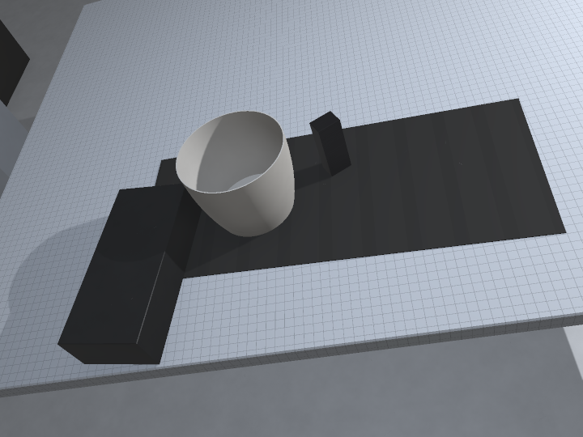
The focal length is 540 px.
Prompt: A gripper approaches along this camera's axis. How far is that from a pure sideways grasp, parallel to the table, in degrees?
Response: 49

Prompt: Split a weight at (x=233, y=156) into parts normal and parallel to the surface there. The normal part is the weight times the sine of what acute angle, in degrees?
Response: 10

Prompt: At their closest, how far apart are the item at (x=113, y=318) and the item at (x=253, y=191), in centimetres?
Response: 1.6

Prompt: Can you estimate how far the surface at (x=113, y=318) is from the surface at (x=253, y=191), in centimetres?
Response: 23.1

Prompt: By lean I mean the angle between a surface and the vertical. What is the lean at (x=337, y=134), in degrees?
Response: 0

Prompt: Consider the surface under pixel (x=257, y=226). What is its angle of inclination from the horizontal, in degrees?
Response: 77

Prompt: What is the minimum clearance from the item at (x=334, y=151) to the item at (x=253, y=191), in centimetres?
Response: 4.1

